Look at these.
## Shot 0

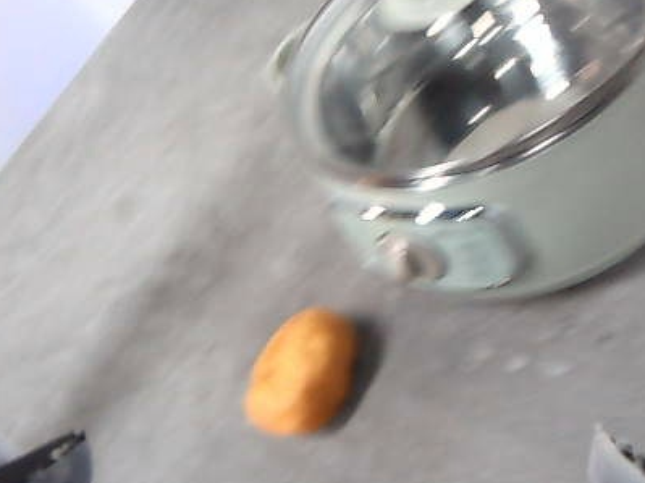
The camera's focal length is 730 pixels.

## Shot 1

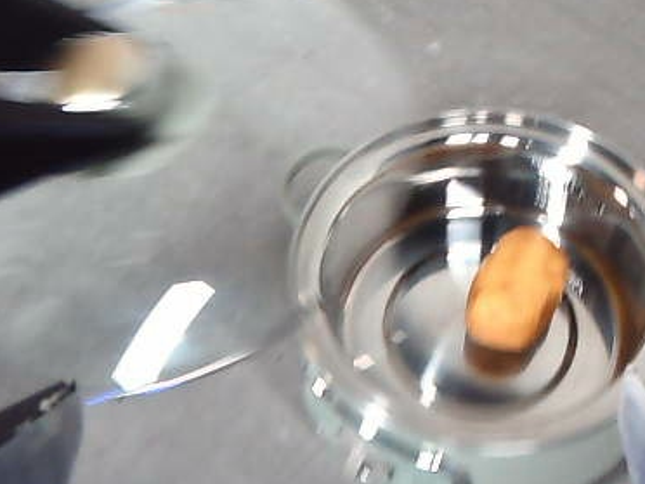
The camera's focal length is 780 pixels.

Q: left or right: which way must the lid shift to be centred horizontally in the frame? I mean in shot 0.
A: left
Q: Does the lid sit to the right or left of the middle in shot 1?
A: left
